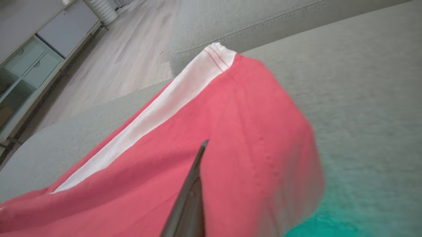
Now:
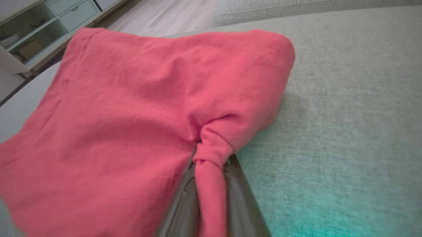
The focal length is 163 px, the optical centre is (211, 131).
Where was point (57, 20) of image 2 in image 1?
[22, 80]
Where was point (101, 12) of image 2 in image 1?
[65, 59]
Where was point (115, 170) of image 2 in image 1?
out of view
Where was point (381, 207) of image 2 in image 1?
out of view
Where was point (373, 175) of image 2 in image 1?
out of view
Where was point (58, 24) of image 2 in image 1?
[24, 84]
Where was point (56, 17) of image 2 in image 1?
[20, 78]
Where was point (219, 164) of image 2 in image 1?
out of view
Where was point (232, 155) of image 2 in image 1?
out of view
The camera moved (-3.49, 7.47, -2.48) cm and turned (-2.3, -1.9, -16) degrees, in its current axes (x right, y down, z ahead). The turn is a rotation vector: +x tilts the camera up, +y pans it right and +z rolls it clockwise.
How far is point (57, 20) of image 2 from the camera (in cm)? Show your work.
Match in image 1: (22, 80)
Lens distortion: too large to triangulate
Depth by eye: about 140.5 cm
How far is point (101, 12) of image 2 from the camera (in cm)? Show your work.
Match in image 1: (65, 59)
Lens distortion: too large to triangulate
Depth by eye: about 171.9 cm
